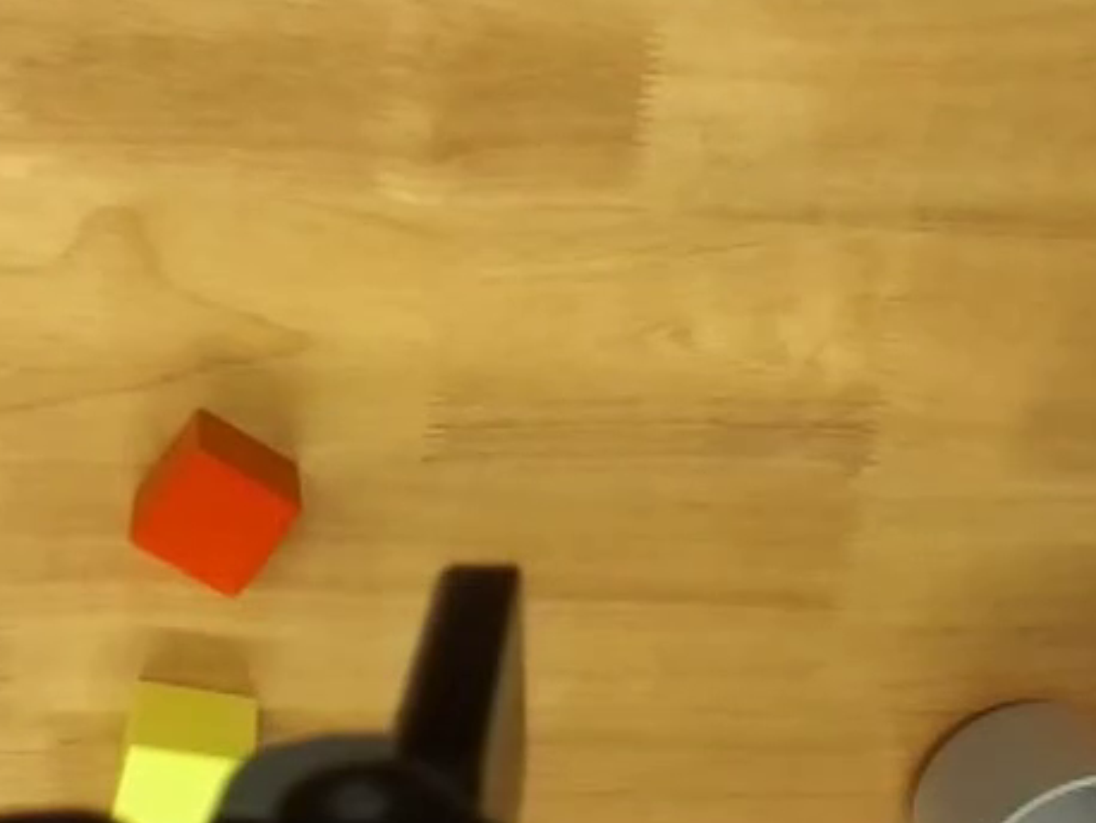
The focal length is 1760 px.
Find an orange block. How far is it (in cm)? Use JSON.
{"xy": [221, 491], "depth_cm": 45.1}
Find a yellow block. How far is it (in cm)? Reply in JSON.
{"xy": [187, 742], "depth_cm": 48.0}
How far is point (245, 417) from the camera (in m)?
0.475
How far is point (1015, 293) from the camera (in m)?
0.515
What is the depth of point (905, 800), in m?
0.574
